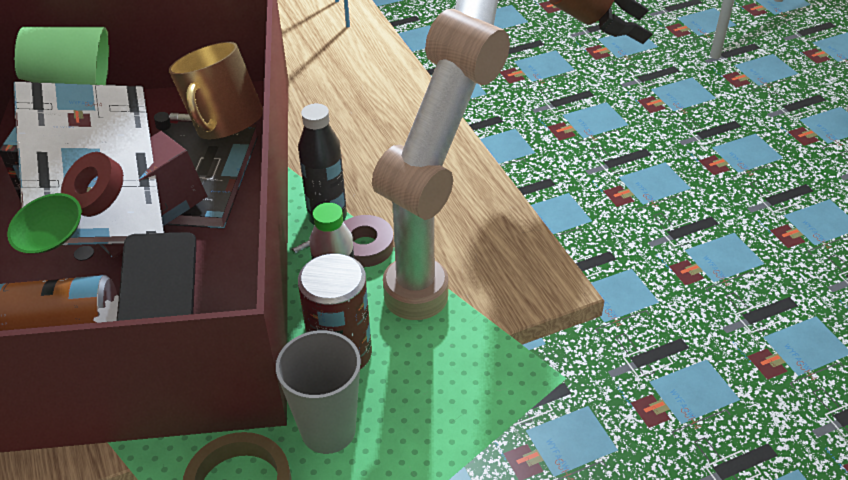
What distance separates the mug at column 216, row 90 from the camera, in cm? 113.7
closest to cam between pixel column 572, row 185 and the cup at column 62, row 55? cup at column 62, row 55
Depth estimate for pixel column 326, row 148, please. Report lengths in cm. 103.6
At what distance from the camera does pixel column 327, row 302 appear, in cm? 87.0
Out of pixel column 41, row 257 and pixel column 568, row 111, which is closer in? pixel column 41, row 257
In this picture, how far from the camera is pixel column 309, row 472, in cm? 87.6
